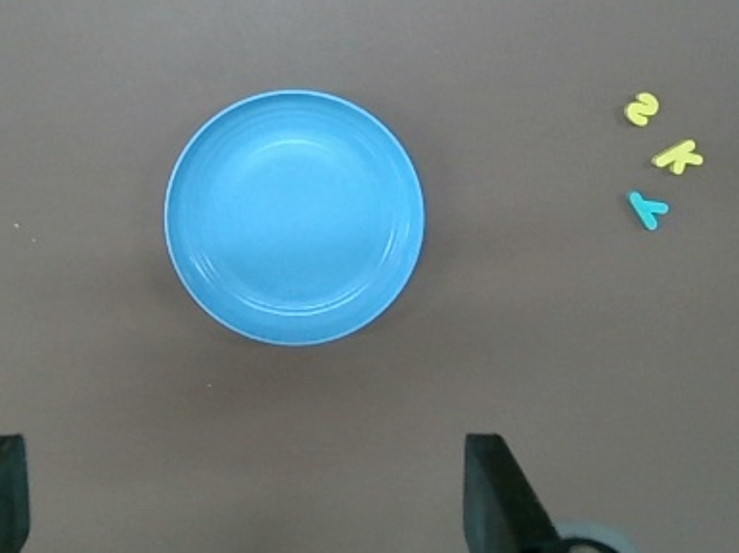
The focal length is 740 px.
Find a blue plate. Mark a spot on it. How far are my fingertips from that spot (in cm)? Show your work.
Where the fingertips would meet: pixel (248, 451), depth ≈ 16.4 cm
Blue plate: pixel (295, 209), depth ≈ 58.2 cm
Forward = object depth − fingertip depth = 58.2 − 16.4 = 41.8 cm
Right of the fingertips ≈ 1.1 cm
Down from the fingertips ≈ -3.2 cm
Total distance = √(forward² + right² + down²) = √(41.8² + 1.1² + (-3.2)²) = 41.9 cm
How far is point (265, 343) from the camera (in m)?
0.601
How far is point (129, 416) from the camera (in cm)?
61.0
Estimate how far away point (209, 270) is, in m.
0.582
